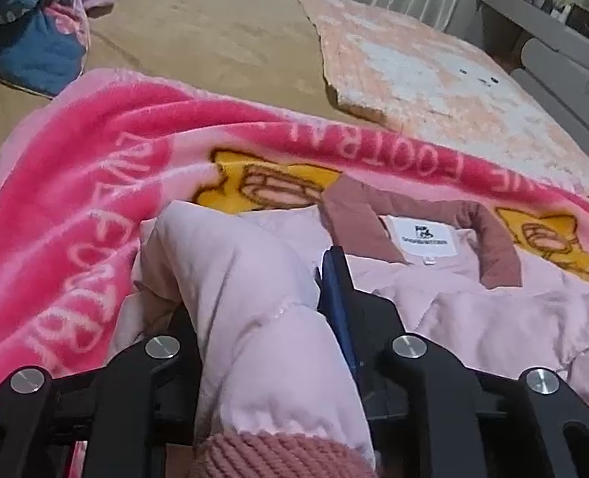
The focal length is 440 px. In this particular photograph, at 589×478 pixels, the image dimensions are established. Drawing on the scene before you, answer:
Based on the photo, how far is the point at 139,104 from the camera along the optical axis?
1.566ft

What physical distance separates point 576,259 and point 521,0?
2.248 meters

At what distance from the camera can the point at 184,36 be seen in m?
0.743

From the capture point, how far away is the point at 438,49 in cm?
127.3

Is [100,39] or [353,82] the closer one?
[100,39]

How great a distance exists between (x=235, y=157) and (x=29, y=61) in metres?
0.315

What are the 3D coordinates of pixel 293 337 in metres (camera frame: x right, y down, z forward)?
(0.000, 0.018, 0.081)

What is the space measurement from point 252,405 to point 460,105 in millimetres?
968

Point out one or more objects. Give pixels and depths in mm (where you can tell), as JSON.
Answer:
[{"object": "peach towel", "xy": [425, 74], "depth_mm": 1001}, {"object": "light pink padded jacket", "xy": [489, 311]}, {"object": "pink football blanket", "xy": [52, 246], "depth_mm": 322}]

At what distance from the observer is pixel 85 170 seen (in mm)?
396

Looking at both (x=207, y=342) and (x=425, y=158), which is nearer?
(x=207, y=342)

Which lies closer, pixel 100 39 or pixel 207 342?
pixel 207 342

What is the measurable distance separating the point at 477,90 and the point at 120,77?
916 mm

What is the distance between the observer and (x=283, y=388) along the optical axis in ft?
0.235

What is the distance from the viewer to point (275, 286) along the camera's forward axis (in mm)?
91

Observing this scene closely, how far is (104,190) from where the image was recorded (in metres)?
0.387

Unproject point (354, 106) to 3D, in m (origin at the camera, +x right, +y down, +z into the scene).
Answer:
(0.098, -0.214, 0.693)

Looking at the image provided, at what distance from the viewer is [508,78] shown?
1303mm
